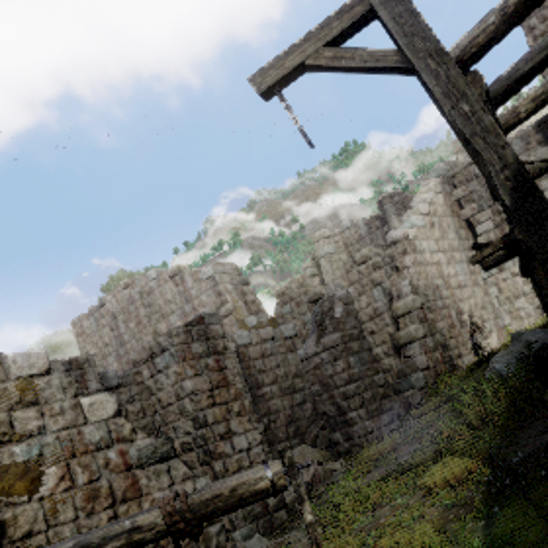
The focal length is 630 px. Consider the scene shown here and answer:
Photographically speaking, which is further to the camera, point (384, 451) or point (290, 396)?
point (290, 396)

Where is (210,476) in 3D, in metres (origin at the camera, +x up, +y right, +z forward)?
(-3.84, -1.17, 11.81)

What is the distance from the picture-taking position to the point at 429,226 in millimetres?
22247

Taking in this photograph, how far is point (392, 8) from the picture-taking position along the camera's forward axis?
5381mm

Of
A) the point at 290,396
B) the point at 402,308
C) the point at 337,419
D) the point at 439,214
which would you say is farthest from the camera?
the point at 439,214

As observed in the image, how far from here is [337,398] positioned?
1552cm

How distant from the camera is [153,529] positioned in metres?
4.68

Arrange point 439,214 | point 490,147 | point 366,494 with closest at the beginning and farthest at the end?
point 490,147 < point 366,494 < point 439,214

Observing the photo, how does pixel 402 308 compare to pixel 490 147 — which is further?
pixel 402 308

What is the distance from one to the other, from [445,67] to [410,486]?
6332 millimetres

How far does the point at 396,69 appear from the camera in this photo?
544cm

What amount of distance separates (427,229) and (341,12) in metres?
17.2

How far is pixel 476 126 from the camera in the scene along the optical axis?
5015 millimetres

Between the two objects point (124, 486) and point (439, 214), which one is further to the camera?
point (439, 214)

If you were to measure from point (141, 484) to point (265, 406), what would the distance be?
956cm

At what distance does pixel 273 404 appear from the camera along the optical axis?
20.5 metres

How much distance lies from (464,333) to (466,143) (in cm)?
1696

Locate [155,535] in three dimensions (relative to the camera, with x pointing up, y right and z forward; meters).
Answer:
(-1.96, -0.87, 4.69)

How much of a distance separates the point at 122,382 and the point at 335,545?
10.7m

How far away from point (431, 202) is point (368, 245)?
9.91 m

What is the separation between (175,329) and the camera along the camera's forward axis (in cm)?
1244

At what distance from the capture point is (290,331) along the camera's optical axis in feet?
73.8

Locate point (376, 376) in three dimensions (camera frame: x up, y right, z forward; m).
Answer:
(-2.66, 2.69, 15.88)
